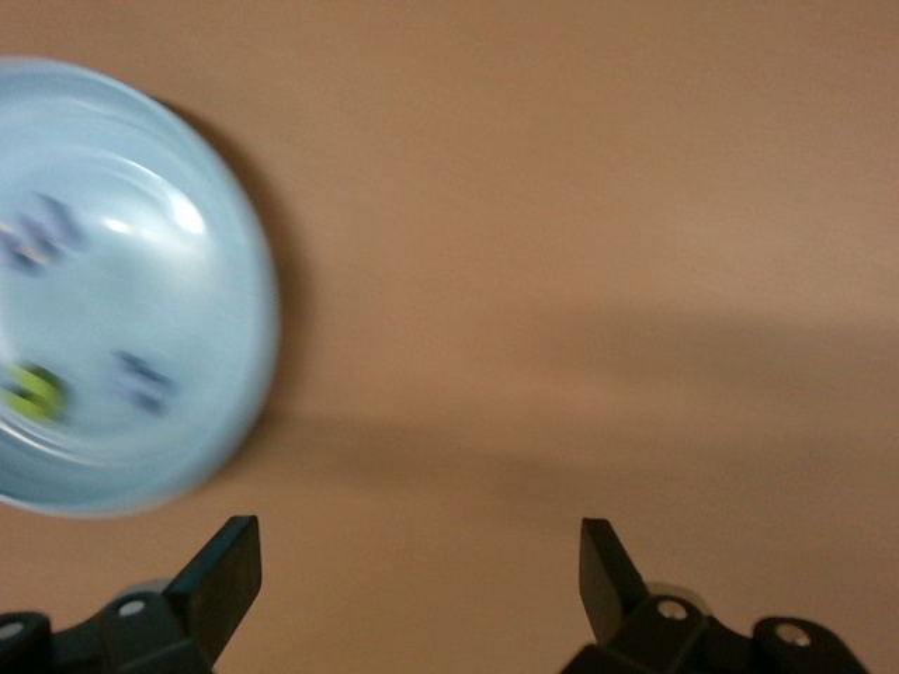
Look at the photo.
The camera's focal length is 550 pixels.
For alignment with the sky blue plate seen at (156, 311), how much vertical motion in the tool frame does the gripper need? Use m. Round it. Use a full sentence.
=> To bring the jaws onto the sky blue plate vertically in the wrist view, the gripper should travel 0.07 m up.
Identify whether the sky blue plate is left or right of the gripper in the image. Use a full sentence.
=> To center on the sky blue plate, the arm must translate left.
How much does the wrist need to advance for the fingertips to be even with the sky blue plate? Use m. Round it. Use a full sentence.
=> The axial distance from the jaws to the sky blue plate is 0.10 m.
